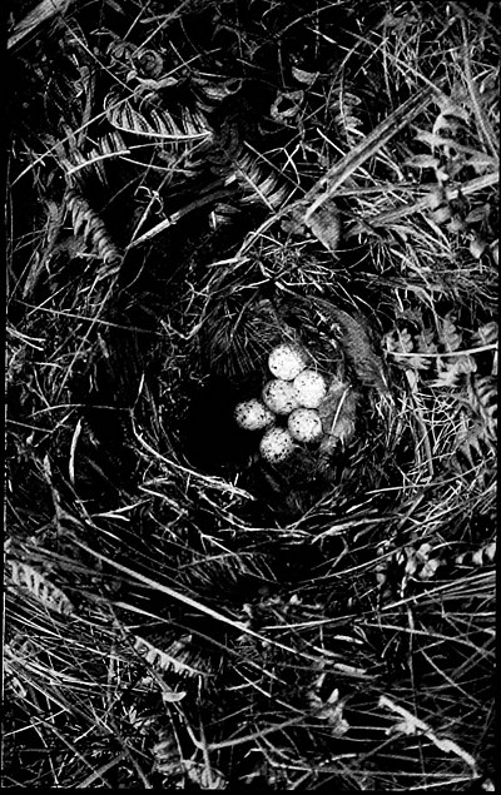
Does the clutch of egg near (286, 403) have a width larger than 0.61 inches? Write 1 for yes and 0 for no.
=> 1
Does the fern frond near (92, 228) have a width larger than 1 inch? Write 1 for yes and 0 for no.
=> 0
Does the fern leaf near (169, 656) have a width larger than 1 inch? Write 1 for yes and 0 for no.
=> 0
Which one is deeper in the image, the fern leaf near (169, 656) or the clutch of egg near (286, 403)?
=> clutch of egg
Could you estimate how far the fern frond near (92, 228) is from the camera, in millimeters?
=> 503
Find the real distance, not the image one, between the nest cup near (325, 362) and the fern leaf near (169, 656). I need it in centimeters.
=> 14.1
